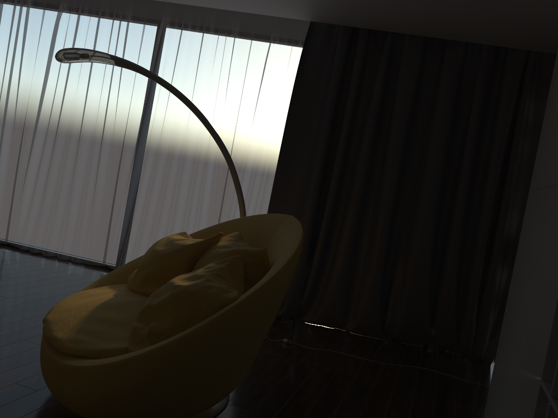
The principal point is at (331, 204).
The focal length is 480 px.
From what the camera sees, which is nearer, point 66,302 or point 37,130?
point 66,302

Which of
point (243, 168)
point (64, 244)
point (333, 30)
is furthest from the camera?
point (64, 244)

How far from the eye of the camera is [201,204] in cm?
451

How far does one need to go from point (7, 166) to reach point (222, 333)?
428cm

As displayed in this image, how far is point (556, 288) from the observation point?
1.74m

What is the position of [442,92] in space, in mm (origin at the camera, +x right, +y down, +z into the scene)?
(881, -889, 3820)

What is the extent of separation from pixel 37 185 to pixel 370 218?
3.37 meters

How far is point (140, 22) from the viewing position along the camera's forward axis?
4.64 m

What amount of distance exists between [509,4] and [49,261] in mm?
4534

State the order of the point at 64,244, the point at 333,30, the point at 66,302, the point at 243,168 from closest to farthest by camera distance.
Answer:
the point at 66,302
the point at 333,30
the point at 243,168
the point at 64,244

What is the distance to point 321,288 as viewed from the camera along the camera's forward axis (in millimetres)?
4162

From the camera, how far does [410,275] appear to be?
394 cm

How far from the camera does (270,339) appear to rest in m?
3.57

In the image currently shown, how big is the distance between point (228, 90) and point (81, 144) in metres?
1.57

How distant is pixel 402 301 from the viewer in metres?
4.00

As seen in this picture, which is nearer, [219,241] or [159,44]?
[219,241]

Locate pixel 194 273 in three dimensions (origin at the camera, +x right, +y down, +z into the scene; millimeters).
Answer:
(-619, 313, 2165)

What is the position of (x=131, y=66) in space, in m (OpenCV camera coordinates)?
(-1.29, -0.89, 3.08)

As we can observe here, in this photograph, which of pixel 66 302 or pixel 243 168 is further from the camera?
pixel 243 168

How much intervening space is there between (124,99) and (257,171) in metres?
1.53

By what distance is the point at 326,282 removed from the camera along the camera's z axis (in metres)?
4.13

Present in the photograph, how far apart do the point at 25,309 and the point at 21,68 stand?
2.78 meters

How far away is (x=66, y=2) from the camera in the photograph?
474 cm
